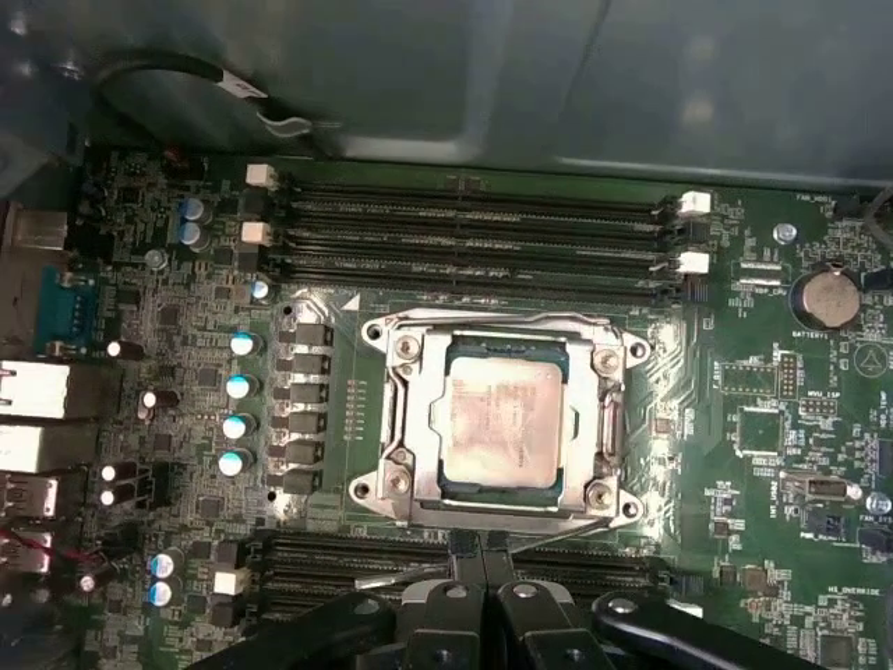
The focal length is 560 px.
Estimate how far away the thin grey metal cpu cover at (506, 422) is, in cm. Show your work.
Physical size ≈ 8.3 cm
Edges: (382, 416), (623, 428)
Size in pixels = sqrt((623 - 382)^2 + (428 - 416)^2) = 241 px
Depth = focal length * physical size / size in pixels = 560 * 8.3 / 241 = 19.3 cm
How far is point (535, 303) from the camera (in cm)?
19.8
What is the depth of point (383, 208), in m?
0.201
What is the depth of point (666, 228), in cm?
19.0
